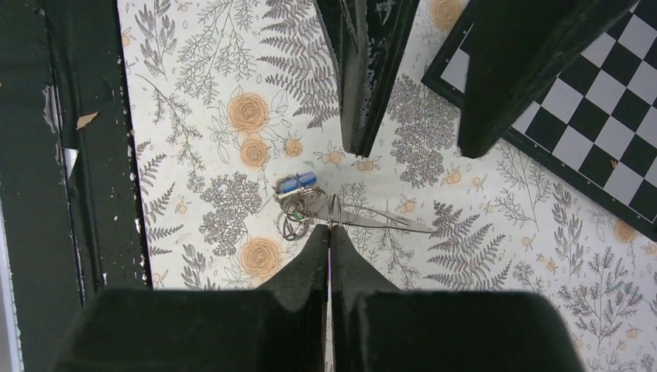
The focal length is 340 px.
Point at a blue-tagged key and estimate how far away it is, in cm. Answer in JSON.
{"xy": [307, 177], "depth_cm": 34.5}
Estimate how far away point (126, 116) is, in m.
0.327
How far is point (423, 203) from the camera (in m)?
0.358
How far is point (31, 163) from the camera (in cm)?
31.5
